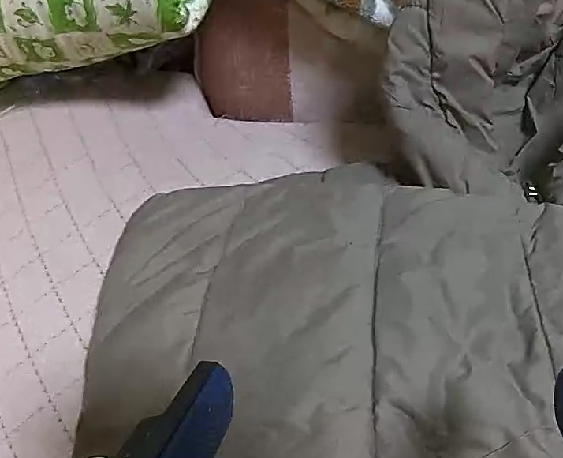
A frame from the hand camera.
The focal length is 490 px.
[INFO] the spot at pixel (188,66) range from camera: 19.8 inches.
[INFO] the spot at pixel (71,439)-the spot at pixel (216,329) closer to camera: The spot at pixel (216,329).
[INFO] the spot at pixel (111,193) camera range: 14.2 inches.
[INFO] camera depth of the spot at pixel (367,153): 16.2 inches.
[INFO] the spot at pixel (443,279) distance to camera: 7.4 inches.
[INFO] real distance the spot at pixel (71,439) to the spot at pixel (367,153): 12.6 inches.
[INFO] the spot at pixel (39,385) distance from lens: 9.5 inches.
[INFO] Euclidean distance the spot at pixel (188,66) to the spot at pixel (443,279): 16.1 inches.
